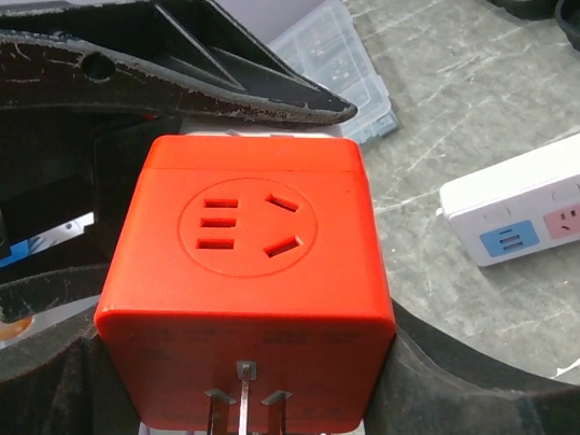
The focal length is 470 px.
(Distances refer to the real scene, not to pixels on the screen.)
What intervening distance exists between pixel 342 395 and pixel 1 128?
130 mm

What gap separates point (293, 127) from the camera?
0.154 m

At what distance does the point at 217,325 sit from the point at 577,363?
1.009 feet

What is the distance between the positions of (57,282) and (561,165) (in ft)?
0.935

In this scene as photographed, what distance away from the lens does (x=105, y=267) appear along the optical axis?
0.178m

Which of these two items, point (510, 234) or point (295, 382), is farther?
point (510, 234)

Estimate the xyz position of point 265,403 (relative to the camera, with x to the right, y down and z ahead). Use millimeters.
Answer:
(-6, 44, 110)

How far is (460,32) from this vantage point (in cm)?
48.4

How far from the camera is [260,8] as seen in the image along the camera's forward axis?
24.34 inches

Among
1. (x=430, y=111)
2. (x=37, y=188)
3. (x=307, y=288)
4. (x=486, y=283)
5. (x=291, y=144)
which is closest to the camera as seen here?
(x=307, y=288)

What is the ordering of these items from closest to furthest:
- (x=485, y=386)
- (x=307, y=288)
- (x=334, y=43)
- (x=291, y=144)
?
(x=485, y=386) < (x=307, y=288) < (x=291, y=144) < (x=334, y=43)

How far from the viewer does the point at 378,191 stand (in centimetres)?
45.9

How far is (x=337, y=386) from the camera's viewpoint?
106 millimetres

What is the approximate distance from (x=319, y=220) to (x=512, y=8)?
1.422 ft

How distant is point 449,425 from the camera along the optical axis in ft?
0.213

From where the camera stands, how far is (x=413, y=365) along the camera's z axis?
0.265 feet

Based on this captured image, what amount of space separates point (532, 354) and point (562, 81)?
23.0 centimetres

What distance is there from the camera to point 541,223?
32.0 centimetres

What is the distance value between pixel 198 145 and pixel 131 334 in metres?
0.052

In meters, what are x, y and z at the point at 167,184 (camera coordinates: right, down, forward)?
(-0.030, -0.008, 0.112)

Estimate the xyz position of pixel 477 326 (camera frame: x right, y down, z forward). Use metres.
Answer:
(0.141, 0.082, 0.355)

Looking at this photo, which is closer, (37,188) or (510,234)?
(37,188)

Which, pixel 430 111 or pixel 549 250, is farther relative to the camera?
pixel 430 111
